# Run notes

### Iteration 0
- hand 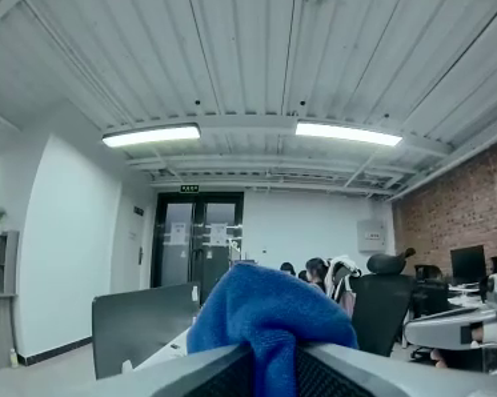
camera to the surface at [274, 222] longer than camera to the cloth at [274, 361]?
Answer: Yes
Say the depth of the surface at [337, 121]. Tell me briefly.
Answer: Approximately 2.47 metres.
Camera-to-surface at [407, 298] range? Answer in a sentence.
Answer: The surface at [407, 298] sits about 0.68 metres away.
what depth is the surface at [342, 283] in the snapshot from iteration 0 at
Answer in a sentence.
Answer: The surface at [342, 283] in the snapshot from iteration 0 sits about 1.70 metres away.

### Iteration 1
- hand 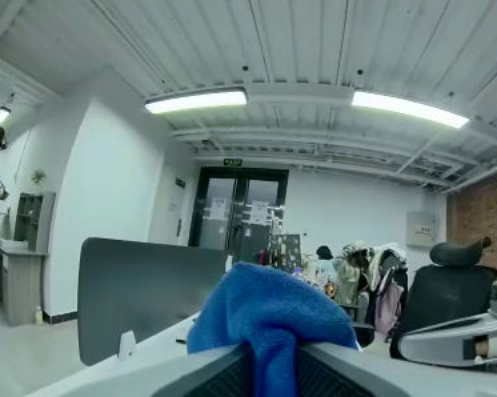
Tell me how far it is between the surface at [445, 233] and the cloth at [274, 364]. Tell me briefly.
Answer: Somewhere around 4.58 metres.
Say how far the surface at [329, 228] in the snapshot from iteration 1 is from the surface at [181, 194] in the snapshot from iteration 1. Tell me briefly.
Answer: 2.83 metres
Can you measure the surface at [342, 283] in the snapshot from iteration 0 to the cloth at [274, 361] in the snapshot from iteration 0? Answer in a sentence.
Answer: I get 2.00 metres.
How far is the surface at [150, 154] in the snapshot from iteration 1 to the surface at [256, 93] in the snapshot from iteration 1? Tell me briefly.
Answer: Estimated: 1.75 metres.
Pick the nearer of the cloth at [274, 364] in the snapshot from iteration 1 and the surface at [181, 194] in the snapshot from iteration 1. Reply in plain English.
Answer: The cloth at [274, 364] in the snapshot from iteration 1, by the look of it.
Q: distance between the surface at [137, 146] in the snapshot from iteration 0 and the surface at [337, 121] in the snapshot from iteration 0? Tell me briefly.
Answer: About 2.93 metres.
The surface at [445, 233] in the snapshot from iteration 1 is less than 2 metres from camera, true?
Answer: No
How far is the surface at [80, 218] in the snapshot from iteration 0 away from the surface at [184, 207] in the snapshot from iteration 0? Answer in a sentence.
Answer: They're about 2.22 metres apart.
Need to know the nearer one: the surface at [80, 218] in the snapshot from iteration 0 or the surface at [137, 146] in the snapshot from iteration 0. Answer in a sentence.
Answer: I'd say the surface at [80, 218] in the snapshot from iteration 0.
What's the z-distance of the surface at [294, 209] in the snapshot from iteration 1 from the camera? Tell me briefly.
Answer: 3.71 metres or so.
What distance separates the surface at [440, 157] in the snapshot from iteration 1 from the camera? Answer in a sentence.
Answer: Its depth is about 2.38 metres.
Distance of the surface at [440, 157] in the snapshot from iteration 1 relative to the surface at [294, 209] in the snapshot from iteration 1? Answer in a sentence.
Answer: I'd say 2.61 metres.
